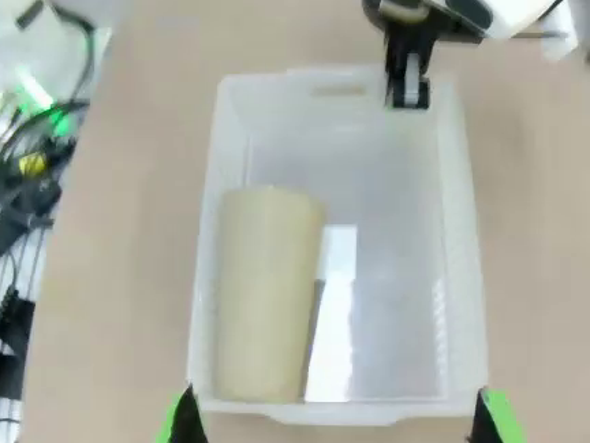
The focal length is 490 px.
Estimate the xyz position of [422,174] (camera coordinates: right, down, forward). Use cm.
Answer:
(12.3, -4.6, 46.8)

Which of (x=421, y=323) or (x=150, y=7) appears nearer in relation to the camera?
(x=421, y=323)

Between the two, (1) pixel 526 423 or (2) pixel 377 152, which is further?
(2) pixel 377 152

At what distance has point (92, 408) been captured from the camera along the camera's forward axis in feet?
1.312

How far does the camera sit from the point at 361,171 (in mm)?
476

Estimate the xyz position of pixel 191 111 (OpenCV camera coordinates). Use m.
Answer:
(-0.115, -0.122, 0.534)

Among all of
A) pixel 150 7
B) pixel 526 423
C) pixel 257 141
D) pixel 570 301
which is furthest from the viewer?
pixel 150 7

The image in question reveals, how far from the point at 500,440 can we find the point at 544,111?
479 mm

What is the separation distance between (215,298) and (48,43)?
545mm

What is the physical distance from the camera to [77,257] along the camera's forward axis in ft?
1.543

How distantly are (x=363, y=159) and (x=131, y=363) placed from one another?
29.2 centimetres

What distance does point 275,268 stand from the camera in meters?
0.355

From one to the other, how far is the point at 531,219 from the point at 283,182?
0.795ft

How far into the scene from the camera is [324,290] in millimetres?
427

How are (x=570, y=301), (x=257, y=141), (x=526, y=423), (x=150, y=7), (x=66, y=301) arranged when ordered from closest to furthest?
1. (x=526, y=423)
2. (x=570, y=301)
3. (x=66, y=301)
4. (x=257, y=141)
5. (x=150, y=7)

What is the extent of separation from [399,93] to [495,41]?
0.285 metres

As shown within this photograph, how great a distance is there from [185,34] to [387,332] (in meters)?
0.440

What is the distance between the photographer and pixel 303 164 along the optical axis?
0.487 m

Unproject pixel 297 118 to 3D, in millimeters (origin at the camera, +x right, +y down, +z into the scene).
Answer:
(1, -104, 492)

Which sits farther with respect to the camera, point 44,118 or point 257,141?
point 44,118

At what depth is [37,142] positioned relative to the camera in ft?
2.291

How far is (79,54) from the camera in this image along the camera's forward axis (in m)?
0.750

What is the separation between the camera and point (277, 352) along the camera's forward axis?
34.7 centimetres
